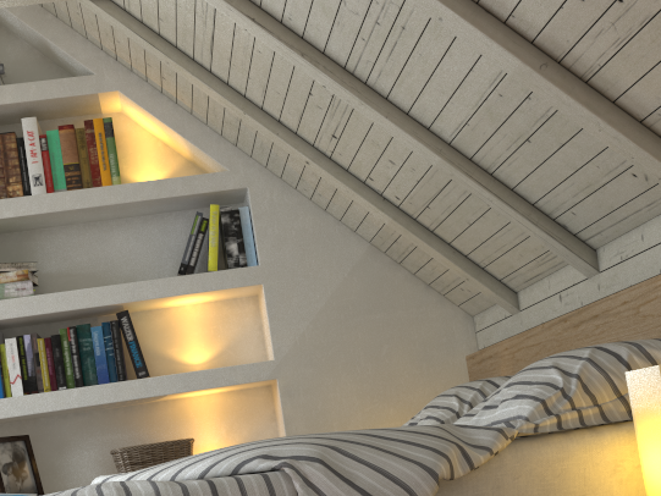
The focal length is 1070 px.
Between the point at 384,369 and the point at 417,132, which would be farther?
the point at 384,369

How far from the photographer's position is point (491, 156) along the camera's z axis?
100 inches

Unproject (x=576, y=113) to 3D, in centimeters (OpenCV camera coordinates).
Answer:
(45, -24, 207)

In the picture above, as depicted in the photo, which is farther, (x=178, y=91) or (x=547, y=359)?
(x=178, y=91)

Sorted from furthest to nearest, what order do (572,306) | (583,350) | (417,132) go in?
(572,306)
(417,132)
(583,350)

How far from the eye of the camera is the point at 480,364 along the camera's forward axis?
3277mm

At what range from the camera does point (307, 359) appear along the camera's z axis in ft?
11.7

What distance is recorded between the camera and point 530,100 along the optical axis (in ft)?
7.28

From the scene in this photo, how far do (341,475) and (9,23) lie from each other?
270 cm

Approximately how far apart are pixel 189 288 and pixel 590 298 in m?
1.41

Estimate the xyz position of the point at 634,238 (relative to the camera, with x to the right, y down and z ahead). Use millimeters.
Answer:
(662, -15, 2413)

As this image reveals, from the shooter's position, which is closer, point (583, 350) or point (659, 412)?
point (659, 412)

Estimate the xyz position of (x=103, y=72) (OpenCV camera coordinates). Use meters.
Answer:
(-0.76, -0.58, 3.67)

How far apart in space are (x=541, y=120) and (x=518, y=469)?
2.66ft

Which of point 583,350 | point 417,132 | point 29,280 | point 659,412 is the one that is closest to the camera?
point 659,412

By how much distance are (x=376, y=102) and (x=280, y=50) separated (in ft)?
0.87

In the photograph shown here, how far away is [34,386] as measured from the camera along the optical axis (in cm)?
346

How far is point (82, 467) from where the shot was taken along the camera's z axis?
358 cm

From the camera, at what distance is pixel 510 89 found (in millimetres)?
2233

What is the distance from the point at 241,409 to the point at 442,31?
6.12ft

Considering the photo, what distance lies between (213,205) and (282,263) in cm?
31

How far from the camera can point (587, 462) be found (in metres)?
1.76

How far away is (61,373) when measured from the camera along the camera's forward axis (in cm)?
348
